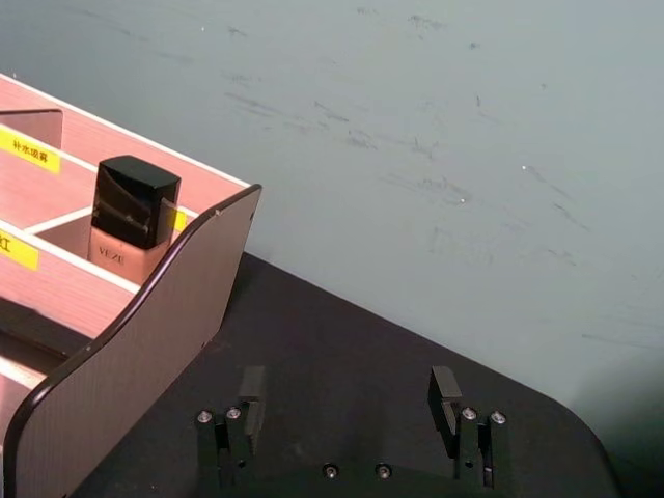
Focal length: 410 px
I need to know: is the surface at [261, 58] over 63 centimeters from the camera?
Nope.
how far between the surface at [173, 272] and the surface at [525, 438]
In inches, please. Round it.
14 inches.
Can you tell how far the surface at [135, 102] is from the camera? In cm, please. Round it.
47 centimeters.
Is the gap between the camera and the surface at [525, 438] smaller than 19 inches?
Yep.
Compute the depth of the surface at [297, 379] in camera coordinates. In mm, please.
332 millimeters.
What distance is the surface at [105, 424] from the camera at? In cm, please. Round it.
21 centimeters.
